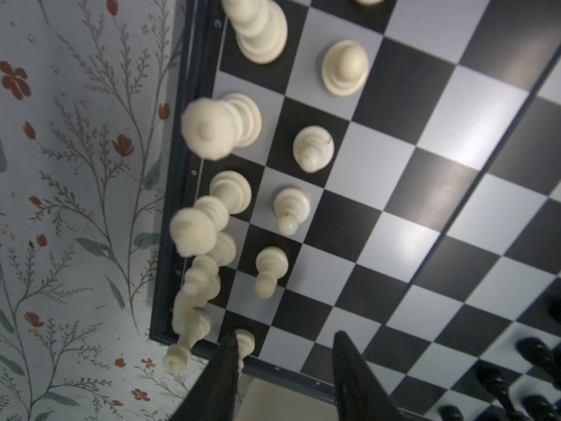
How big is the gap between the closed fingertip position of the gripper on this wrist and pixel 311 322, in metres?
0.041

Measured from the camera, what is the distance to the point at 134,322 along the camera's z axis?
0.591 feet

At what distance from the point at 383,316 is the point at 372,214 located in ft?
0.182

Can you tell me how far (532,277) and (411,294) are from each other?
0.052m

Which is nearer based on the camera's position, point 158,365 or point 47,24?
point 47,24

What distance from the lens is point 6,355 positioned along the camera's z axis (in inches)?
8.53

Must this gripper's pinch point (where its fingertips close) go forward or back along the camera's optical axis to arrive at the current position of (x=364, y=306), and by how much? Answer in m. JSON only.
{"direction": "forward", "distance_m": 0.028}

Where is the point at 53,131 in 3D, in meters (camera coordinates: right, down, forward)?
(-0.125, -0.041, 0.132)

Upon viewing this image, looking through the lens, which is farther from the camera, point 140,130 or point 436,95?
point 140,130

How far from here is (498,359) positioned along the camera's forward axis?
124 millimetres

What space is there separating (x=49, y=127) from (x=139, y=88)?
6.0 centimetres

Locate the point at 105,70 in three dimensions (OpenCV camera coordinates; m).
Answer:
(-0.086, -0.064, 0.117)

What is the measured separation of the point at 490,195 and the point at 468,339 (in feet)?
0.246

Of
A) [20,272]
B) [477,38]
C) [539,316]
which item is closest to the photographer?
[477,38]

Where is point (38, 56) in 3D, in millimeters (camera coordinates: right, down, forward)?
(-120, -71, 119)

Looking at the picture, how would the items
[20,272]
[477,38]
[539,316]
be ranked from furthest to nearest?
[20,272] > [539,316] > [477,38]

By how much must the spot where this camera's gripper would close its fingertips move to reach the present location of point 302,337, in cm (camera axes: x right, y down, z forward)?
(1.2, 1.7, 4.2)

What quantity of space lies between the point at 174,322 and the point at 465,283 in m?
0.135

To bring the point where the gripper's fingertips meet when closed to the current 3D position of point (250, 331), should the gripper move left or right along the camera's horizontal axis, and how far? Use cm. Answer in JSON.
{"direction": "left", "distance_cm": 1.8}

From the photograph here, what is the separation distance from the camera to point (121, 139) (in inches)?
5.09

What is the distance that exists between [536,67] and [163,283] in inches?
7.16

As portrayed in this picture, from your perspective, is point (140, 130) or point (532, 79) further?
point (140, 130)

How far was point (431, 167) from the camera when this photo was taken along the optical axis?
9.4 cm

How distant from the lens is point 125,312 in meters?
0.177

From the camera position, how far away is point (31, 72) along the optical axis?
4.81 inches

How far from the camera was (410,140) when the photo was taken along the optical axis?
91mm

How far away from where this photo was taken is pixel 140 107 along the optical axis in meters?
0.122
